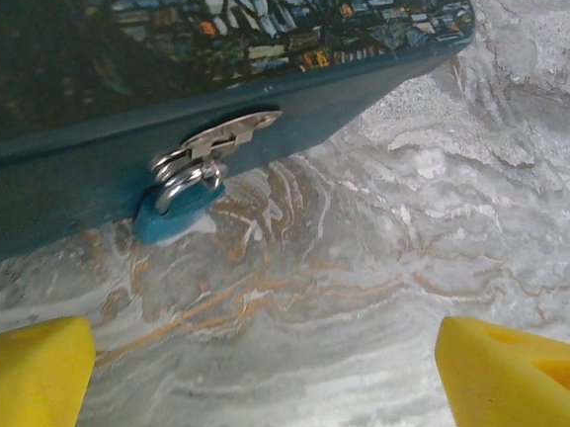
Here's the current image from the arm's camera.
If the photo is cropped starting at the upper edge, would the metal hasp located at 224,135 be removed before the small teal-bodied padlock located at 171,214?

yes

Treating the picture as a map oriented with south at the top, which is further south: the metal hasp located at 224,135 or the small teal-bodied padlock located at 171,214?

the metal hasp

